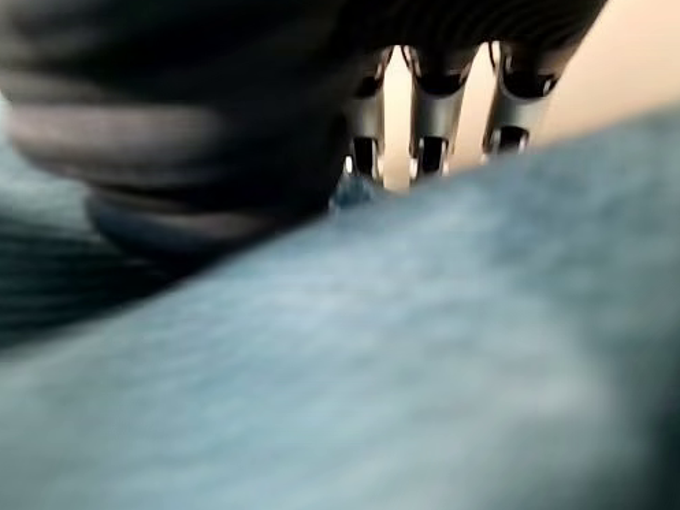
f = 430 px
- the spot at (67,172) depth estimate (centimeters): 6.6
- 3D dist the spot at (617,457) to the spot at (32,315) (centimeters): 7.4
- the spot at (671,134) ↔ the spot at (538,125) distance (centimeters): 5.6
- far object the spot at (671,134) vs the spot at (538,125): spot at (538,125)
